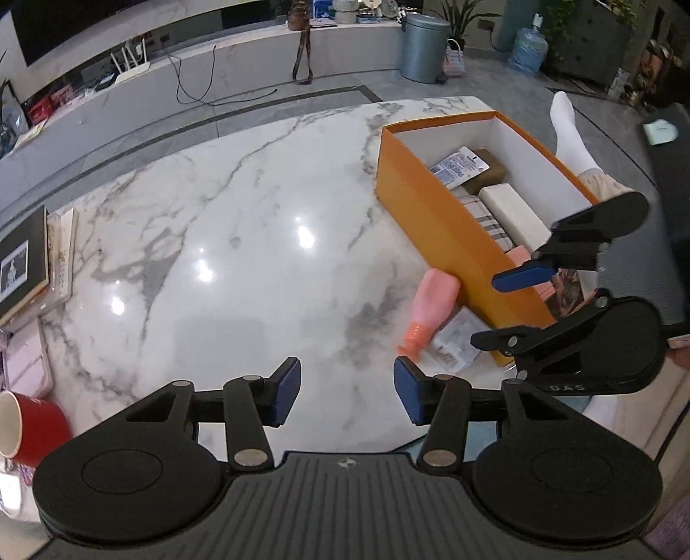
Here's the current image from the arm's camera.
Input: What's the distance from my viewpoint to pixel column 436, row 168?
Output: 42.3cm
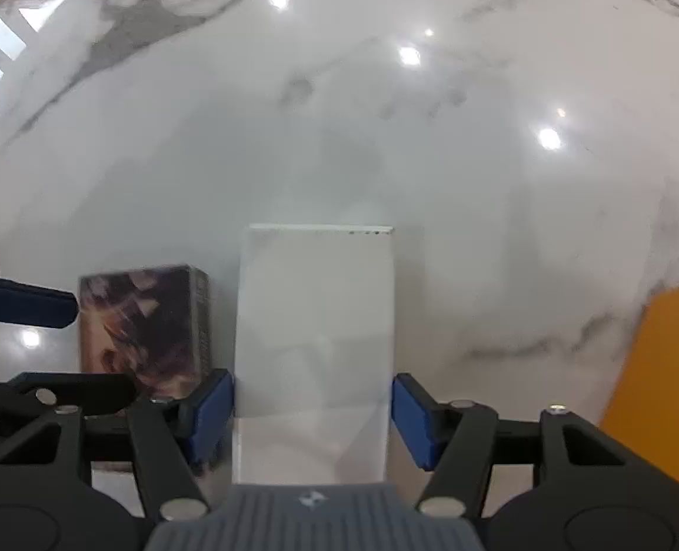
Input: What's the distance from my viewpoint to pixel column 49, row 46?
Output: 22.2cm
